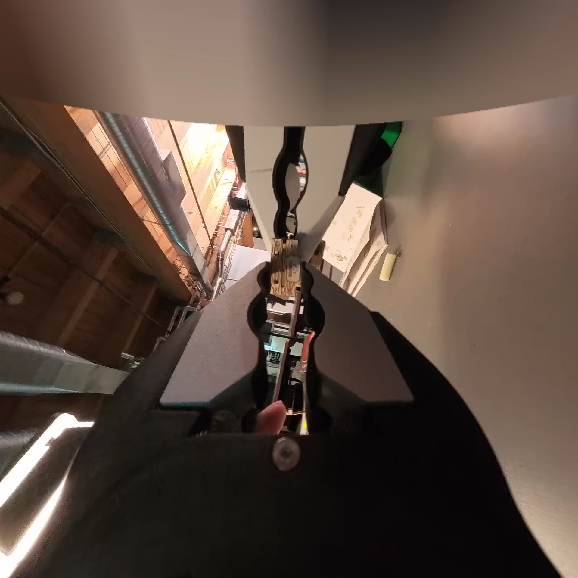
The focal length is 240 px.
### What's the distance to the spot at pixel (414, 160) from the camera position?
approximately 0.249 meters

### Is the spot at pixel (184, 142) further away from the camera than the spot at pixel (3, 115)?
yes

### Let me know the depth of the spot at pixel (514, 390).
approximately 0.101 meters

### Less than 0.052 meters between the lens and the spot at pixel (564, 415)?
no

